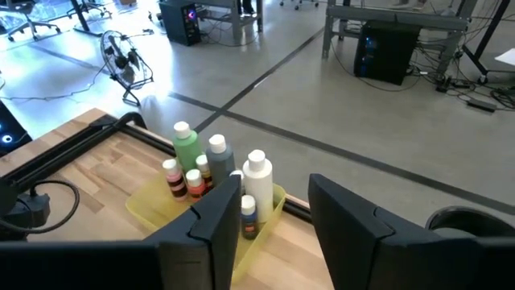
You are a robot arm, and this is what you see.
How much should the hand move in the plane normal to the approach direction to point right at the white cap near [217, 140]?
Move 7.9 centimetres to the left and 10.3 centimetres down.
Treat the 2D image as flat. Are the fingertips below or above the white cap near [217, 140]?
In the 2D image, the fingertips are below the white cap near [217, 140].
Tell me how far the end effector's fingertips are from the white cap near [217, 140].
35.8 centimetres in a straight line.
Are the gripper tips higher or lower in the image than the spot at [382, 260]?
In the image, the gripper tips appear higher than the spot at [382, 260].
